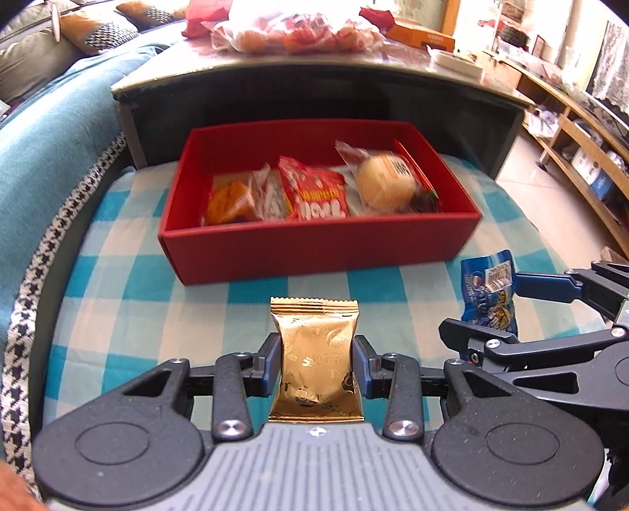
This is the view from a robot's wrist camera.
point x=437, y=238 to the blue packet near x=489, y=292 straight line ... 11.5cm.
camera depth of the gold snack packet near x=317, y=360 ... 14.4cm.
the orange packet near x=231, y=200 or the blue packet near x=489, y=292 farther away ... The orange packet.
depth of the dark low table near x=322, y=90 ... 31.5cm.
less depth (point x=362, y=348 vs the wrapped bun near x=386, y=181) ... Point x=362, y=348.
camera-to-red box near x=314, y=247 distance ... 23.7cm.
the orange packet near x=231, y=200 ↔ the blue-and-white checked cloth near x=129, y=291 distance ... 13.6cm.
